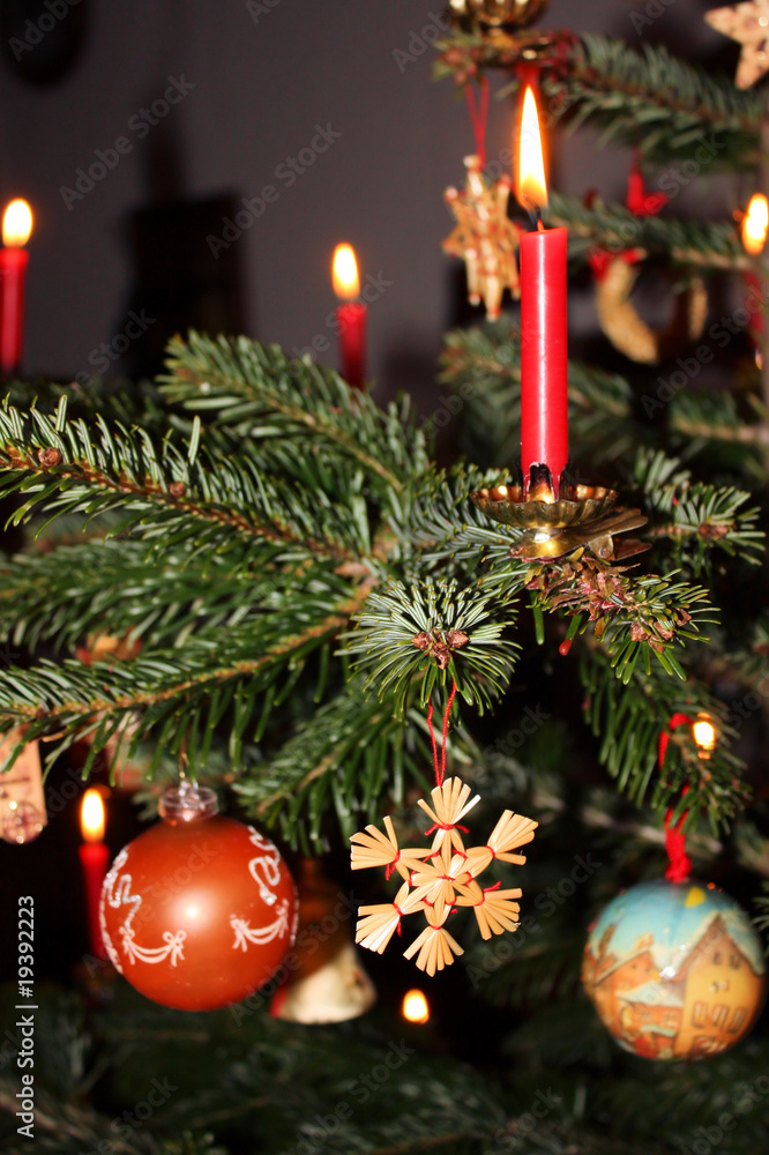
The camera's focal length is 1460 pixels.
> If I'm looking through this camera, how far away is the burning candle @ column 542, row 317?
38.6 centimeters
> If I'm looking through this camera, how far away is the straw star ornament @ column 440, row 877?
38.3 centimeters
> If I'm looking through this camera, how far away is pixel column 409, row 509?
47.2 centimeters
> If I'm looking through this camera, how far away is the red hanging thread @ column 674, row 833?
50.4 centimeters
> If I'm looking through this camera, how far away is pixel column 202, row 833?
48.5 centimeters
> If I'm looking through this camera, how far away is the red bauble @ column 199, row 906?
46.9 centimeters
